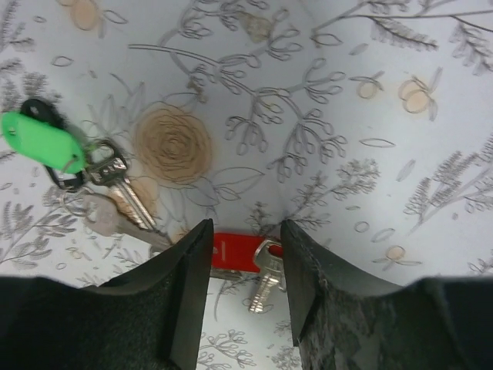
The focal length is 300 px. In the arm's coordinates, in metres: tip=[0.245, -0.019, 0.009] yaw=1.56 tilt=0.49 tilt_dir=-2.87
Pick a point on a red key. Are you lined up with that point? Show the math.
Red key: at (235, 250)
Where the gripper would land: (249, 221)
Offset right in the picture ≈ -0.007 m
Offset up in the picture ≈ -0.017 m
Picture right, in the arm's axes = (cos(yaw), sin(yaw)) = (cos(1.56), sin(1.56)) = (0.011, 1.000)
Picture up, in the arm's axes = (-sin(yaw), cos(yaw)) = (-1.000, 0.011)
Move = offset right · picture right + offset up · picture up = -0.007 · (0.011, 1.000) + (-0.017) · (-1.000, 0.011) = (0.017, -0.007) m
New position = tip + move = (0.245, -0.019) + (0.017, -0.007) = (0.262, -0.026) m
Distance to move = √(0.017² + (-0.007)²) = 0.018 m
Lined up (within 0.02 m)? 0.018 < 0.02, so yes
